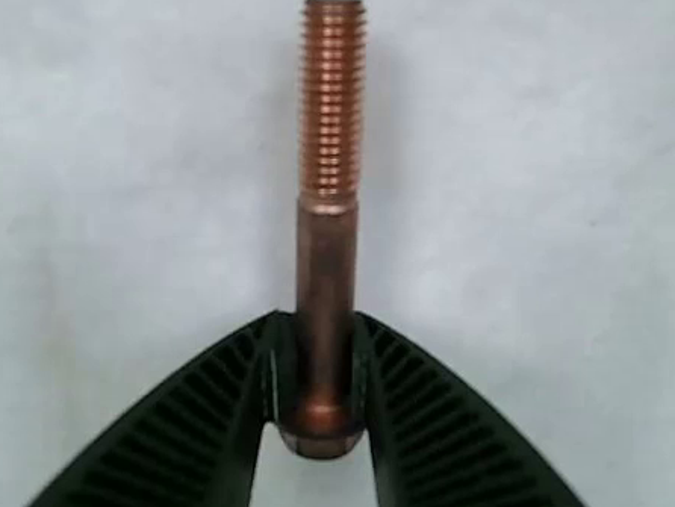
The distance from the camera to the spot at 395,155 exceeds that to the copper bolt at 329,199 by 3.2 cm.
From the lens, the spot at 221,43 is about 13.9 cm away.
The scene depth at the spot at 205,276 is 16.0 cm.
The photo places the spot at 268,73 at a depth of 14.2 cm.
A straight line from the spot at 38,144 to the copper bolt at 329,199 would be 7.1 cm long.
